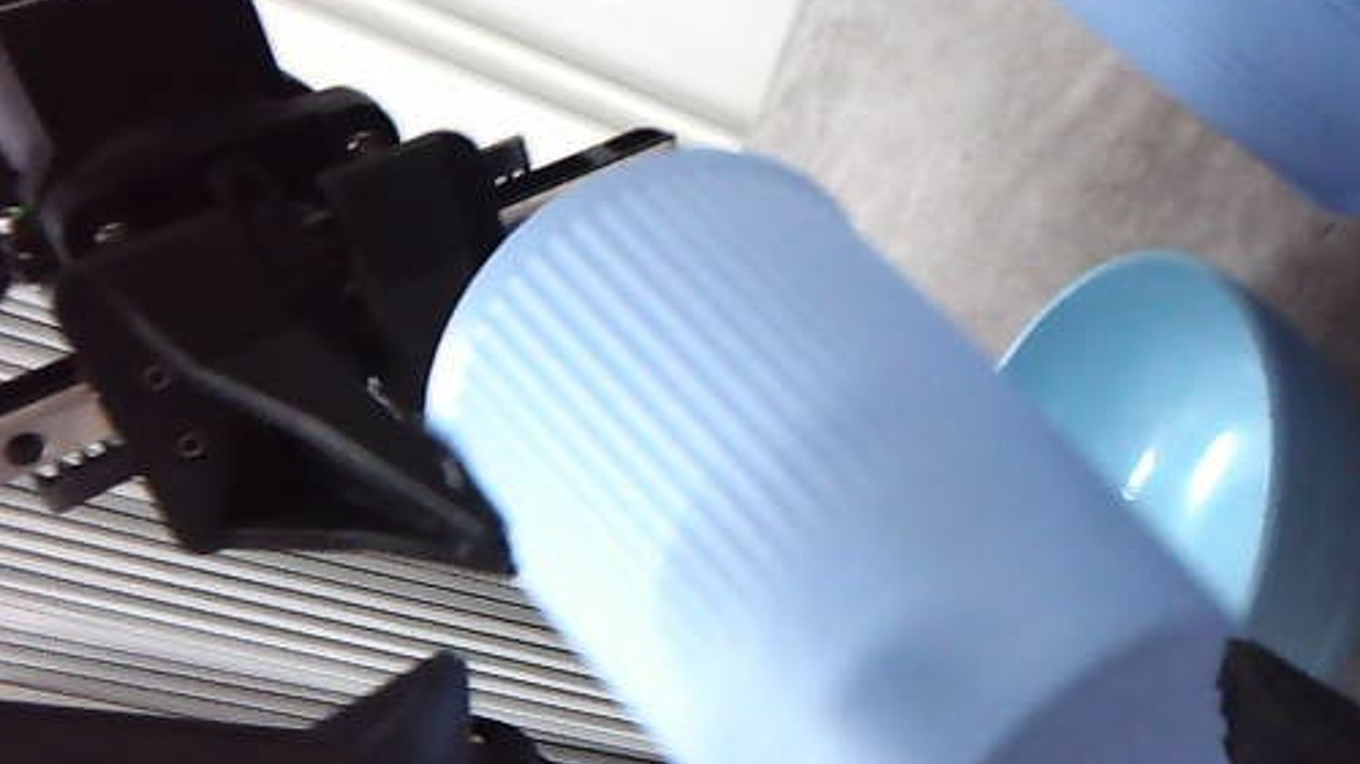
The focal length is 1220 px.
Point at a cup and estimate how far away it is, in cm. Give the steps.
Position in the image: (801, 564)
Endpoints: (647, 736), (1018, 392)
Size in pixels = √((1018 - 647)² + (736 - 392)²) = 506 px
True size ≈ 6.6 cm
Depth = focal length × true size / size in pixels = 1220 × 6.6 / 506 = 15.9 cm
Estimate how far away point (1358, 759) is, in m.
0.10
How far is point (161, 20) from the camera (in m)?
0.21
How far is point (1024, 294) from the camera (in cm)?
43.1
